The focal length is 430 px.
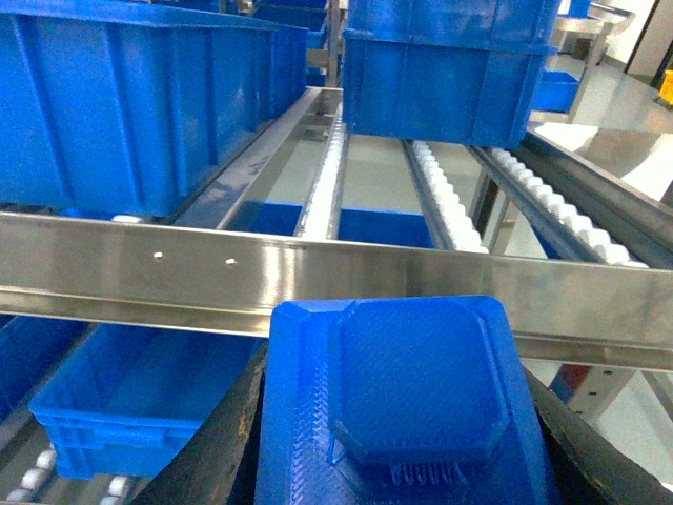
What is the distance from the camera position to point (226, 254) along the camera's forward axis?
0.330 m

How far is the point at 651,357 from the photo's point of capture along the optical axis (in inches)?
14.57

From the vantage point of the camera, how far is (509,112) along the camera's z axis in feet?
2.396

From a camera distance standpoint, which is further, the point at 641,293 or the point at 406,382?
the point at 641,293

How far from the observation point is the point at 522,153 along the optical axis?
0.775 m

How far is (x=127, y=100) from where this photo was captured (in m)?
0.332

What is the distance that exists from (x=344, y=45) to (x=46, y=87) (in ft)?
1.594

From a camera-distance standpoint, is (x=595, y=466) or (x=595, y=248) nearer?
(x=595, y=466)

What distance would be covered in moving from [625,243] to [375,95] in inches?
17.83

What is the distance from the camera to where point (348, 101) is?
0.737 meters

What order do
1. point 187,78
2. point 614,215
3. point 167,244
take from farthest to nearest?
1. point 614,215
2. point 187,78
3. point 167,244

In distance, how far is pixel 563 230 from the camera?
1.613 feet

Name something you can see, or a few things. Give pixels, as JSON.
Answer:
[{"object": "steel roller rack rail", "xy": [317, 278]}]

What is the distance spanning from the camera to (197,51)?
0.400m

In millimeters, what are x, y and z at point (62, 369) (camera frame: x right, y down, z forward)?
(-461, 173, 689)

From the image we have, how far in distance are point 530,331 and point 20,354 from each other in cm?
90.5

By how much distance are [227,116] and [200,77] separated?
9.3cm

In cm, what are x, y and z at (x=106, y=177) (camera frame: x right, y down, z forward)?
(-20.5, -7.4, 36.3)
